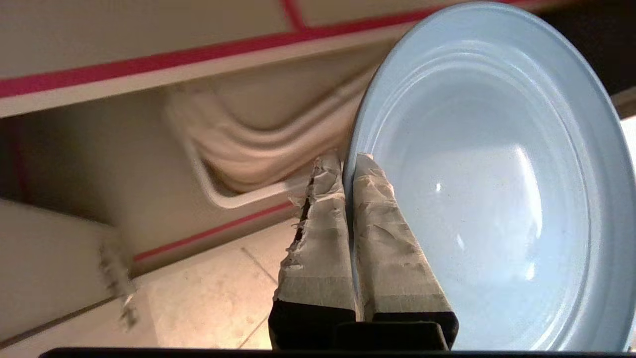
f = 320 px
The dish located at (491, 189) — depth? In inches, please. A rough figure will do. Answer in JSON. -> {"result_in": 7}
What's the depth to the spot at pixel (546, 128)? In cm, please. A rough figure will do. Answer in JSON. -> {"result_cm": 20}
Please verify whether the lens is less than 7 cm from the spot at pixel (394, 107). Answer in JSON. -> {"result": false}
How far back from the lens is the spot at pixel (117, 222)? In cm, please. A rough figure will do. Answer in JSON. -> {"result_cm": 50}
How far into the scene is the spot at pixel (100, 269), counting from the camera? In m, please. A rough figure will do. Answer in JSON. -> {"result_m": 0.38}
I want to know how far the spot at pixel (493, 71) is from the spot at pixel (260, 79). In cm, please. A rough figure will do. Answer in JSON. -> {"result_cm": 18}
